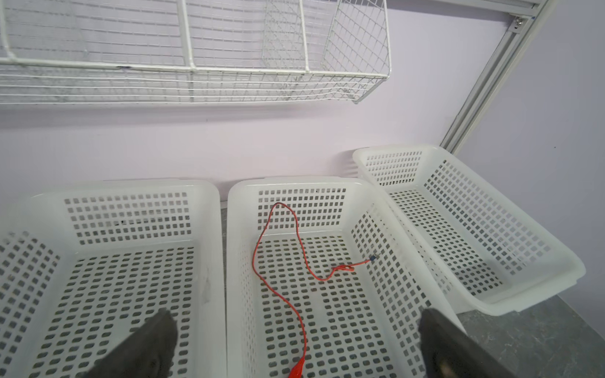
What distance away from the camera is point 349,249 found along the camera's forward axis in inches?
18.63

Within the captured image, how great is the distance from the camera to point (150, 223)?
1.281 feet

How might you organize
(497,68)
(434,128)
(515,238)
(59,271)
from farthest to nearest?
(434,128) > (497,68) > (515,238) > (59,271)

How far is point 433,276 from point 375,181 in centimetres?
17.6

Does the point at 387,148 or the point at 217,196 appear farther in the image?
the point at 387,148

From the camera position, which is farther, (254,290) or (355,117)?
(355,117)

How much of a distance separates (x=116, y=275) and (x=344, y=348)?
1.139 feet

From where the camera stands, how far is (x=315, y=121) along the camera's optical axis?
1.666ft

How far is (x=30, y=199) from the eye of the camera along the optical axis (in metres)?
0.315

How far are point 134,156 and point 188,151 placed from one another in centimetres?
8.5

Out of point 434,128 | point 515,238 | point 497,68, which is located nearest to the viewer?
point 515,238

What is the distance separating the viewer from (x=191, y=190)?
1.263ft

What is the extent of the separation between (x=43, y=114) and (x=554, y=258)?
2.685ft

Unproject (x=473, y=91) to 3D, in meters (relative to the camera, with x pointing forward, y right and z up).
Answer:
(0.619, 0.415, 0.224)

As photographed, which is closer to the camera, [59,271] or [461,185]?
[59,271]

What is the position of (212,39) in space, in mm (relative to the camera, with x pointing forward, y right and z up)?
(343, -128, 199)

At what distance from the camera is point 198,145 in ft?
1.440

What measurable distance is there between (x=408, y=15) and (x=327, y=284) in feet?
1.501

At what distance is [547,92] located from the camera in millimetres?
525

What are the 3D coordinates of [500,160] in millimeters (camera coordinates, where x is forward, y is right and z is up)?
(617, 477, 65)

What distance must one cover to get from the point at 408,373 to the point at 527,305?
17.9 cm

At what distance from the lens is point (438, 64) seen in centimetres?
53.2

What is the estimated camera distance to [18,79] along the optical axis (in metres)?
0.185
